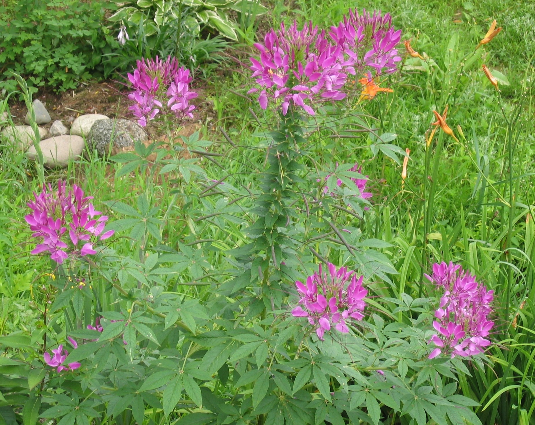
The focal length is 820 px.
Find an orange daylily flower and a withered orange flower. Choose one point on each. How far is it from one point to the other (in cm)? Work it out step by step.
Orange daylily flower: at (436, 127), depth ≈ 145.8 cm
Withered orange flower: at (405, 167), depth ≈ 154.3 cm
Difference across the image ≈ 7.9 cm
Depth difference = 154.3 - 145.8 = 8.5 cm
Distance = √(difference across the image² + depth difference²) = √(7.9² + 8.5²) = 11.6 cm
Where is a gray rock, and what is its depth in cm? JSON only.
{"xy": [115, 134], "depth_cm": 221.9}
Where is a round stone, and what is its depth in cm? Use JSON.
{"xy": [59, 150], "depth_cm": 225.5}
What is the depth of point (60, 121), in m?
2.414
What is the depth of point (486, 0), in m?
2.685
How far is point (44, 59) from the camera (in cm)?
248.5
